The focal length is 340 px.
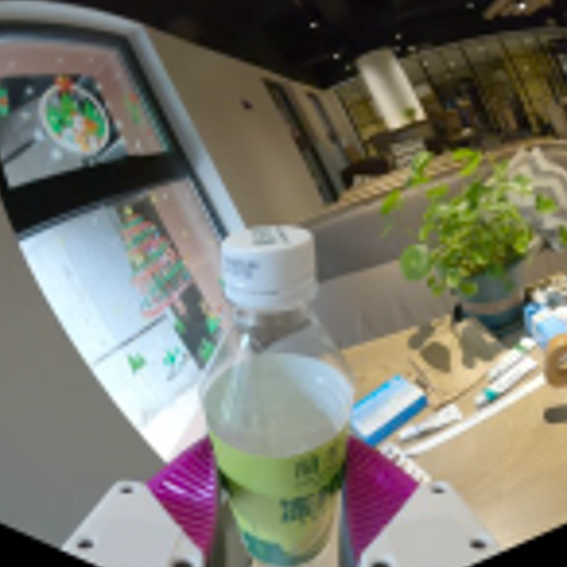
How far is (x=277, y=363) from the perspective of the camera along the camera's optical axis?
0.308 ft

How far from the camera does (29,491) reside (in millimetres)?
418

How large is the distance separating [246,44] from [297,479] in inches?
148.39

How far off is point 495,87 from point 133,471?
6.95 meters

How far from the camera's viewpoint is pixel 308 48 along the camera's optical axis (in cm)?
408.1

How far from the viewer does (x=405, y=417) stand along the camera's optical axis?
1.342 ft

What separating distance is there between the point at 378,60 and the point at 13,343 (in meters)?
5.48

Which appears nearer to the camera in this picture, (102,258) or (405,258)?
(405,258)

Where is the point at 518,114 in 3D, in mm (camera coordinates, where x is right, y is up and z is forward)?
(4254, 3186, 4432)

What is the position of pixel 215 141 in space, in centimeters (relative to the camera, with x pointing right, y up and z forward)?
(-39.1, 82.4, 181.8)

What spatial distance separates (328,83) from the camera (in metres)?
5.27

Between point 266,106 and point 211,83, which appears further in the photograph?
point 266,106

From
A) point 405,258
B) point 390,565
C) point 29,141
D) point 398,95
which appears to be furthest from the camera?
point 398,95

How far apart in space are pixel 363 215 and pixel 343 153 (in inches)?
183.10

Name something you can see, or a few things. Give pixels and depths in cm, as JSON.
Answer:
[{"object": "leafy green plant", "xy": [471, 234], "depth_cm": 41.6}, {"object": "white cap", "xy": [269, 266], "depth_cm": 8.8}, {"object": "bottle", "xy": [277, 417], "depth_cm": 9.2}]

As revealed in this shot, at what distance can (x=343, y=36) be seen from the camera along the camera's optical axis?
13.218 feet

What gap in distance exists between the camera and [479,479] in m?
0.28

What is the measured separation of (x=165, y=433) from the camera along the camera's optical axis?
1.04 m
